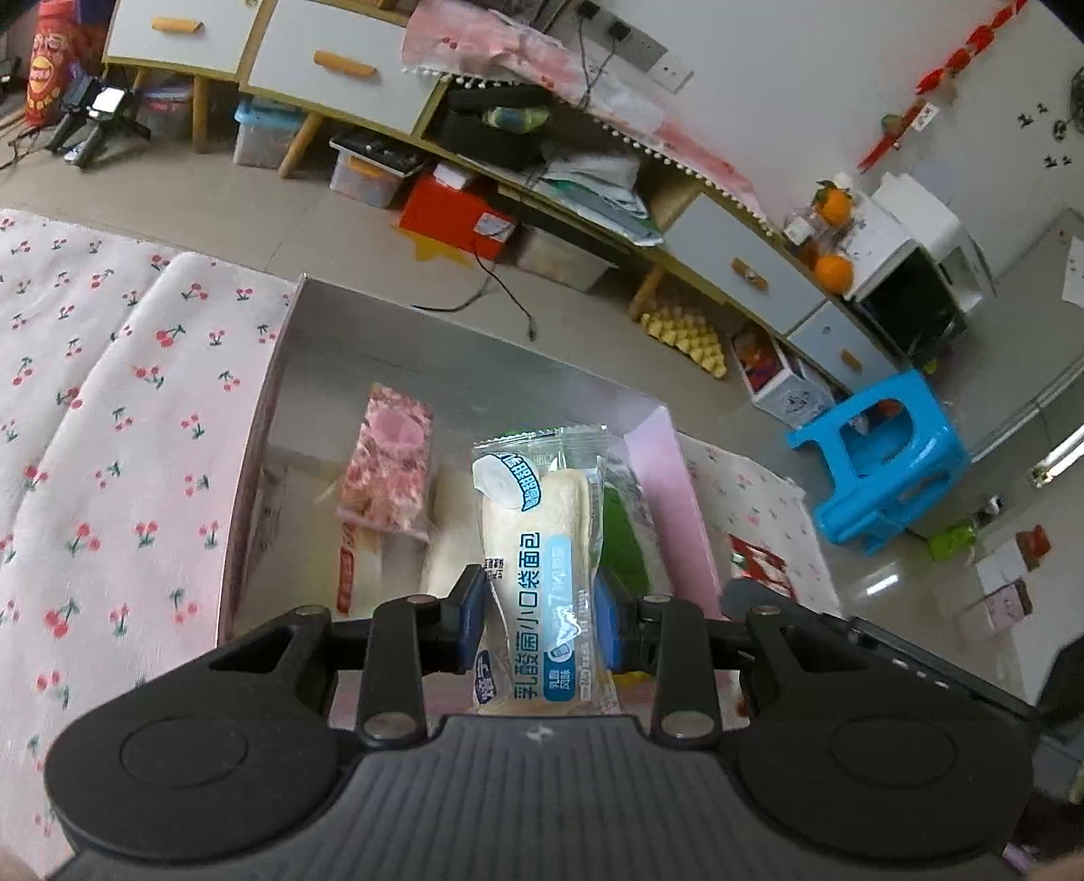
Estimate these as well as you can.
Approaching the green packet at column 626, row 542 to sweep it apart from the pink packet at column 393, row 467: come at it from the left or right, in camera terms?
left
Turn the photo upside down with a half-turn. Is the green packet at column 626, row 542 then to the left or right of the pink packet at column 393, row 467?
left
